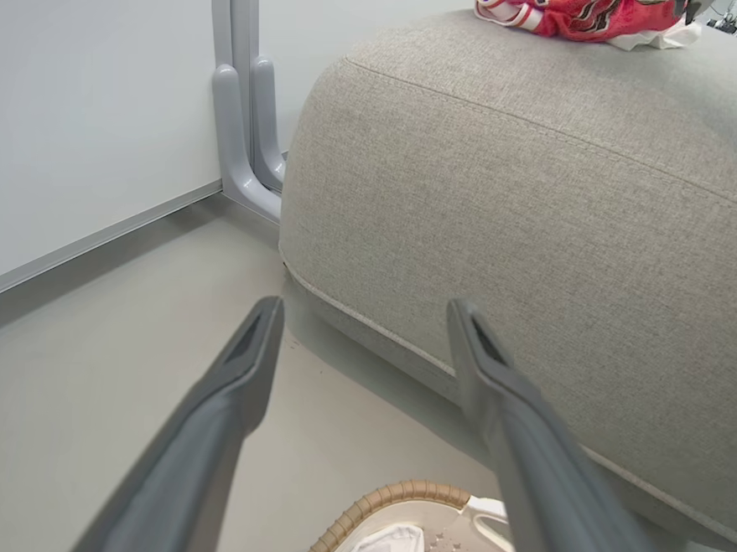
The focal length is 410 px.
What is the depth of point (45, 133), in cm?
38.1
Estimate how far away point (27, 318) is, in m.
0.450
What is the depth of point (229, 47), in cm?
50.5
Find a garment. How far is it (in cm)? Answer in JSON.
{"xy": [630, 23], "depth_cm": 32.0}
